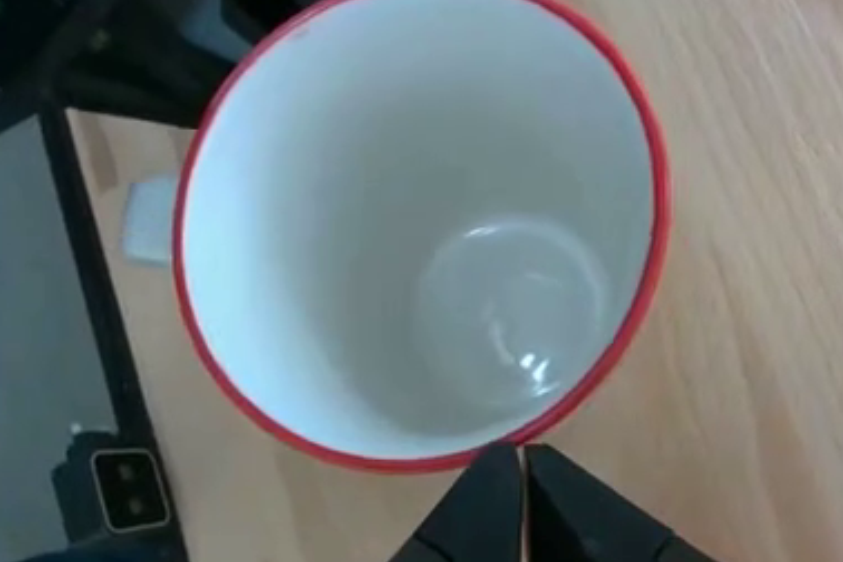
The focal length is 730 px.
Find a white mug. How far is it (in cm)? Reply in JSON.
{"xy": [409, 230], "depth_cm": 15.5}
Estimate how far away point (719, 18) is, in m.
0.217
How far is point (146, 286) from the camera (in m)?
0.423
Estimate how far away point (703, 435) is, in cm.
20.4
